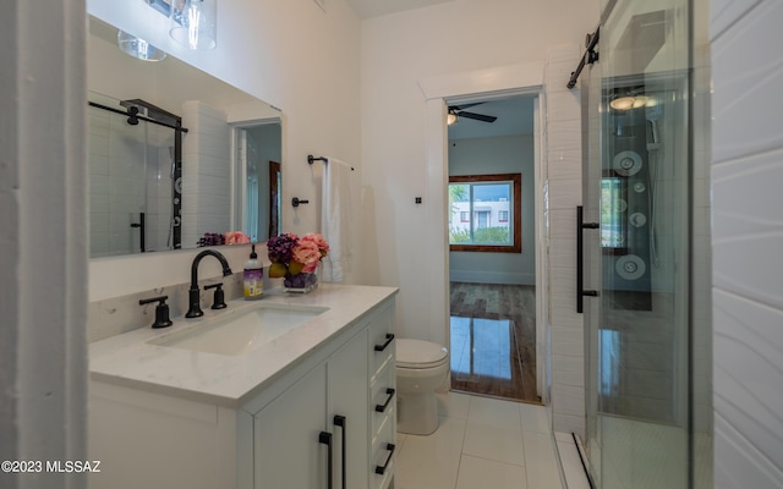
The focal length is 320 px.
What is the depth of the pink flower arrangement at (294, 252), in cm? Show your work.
Edge pixels: (267, 249), (328, 249)
Actual size ≈ 25.9 cm
Apparent size = 328 - 267 = 61 px
Distance from the camera = focal length · actual size / apparent size = 320 · 25.9 / 61 = 135.9 cm
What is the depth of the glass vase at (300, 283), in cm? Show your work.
Edge pixels: (283, 283), (318, 283)
Actual size ≈ 14.9 cm
Apparent size = 318 - 283 = 35 px
Distance from the camera = focal length · actual size / apparent size = 320 · 14.9 / 35 = 136.2 cm
